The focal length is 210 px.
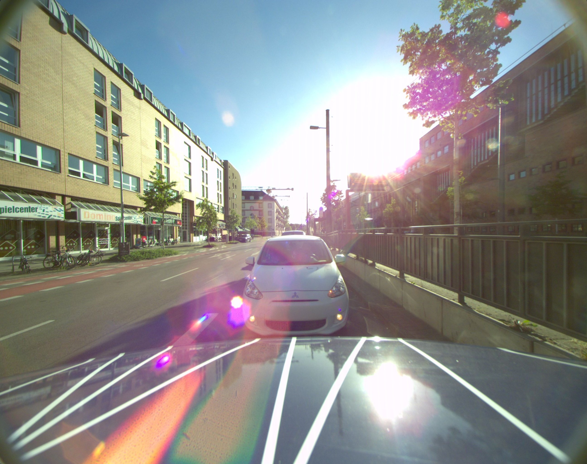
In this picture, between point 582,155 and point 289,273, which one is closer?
point 289,273

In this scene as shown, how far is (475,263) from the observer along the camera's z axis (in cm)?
231

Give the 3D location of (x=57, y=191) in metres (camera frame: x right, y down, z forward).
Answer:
(-17.36, -3.13, 15.09)

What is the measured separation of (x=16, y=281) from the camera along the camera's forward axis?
8840 millimetres

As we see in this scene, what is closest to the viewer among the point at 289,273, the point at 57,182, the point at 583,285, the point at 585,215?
the point at 583,285

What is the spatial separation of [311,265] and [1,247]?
2038 cm

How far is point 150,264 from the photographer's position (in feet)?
42.8

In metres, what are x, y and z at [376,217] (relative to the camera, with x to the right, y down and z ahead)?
(27.48, -5.50, 69.35)

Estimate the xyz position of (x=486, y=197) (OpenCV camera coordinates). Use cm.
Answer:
(2709, -514, 2908)

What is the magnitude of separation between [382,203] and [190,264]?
206 ft

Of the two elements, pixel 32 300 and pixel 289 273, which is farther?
pixel 32 300

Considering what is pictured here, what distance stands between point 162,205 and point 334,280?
18959mm

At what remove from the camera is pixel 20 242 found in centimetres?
1381

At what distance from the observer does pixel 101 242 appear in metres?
19.4

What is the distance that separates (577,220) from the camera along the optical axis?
1970 cm

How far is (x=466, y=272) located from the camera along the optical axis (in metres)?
2.42

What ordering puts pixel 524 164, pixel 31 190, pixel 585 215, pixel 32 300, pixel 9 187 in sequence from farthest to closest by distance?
pixel 524 164, pixel 585 215, pixel 31 190, pixel 9 187, pixel 32 300

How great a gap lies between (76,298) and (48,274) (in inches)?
287

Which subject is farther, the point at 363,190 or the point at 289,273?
the point at 363,190

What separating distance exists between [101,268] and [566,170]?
131ft

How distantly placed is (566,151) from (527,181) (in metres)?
3.99

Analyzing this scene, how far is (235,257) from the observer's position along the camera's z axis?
48.6 ft

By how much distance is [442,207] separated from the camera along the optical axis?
4304 cm
